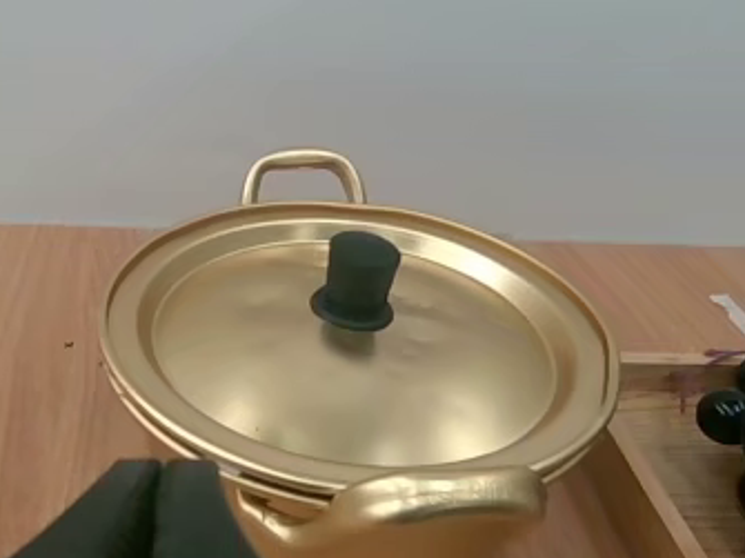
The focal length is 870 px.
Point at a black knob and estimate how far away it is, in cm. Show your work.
Position in the image: (363, 261)
Endpoints: (349, 330), (361, 233)
Size in pixels = √((361 − 349)² + (330 − 233)²) = 98 px
True size ≈ 3.1 cm
Distance = focal length × true size ÷ size in pixels = 870 × 3.1 ÷ 98 = 27.5 cm
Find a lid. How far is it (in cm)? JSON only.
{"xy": [323, 345], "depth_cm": 26.7}
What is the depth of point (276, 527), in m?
0.226
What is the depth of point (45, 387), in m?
0.360
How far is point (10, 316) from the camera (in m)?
0.403
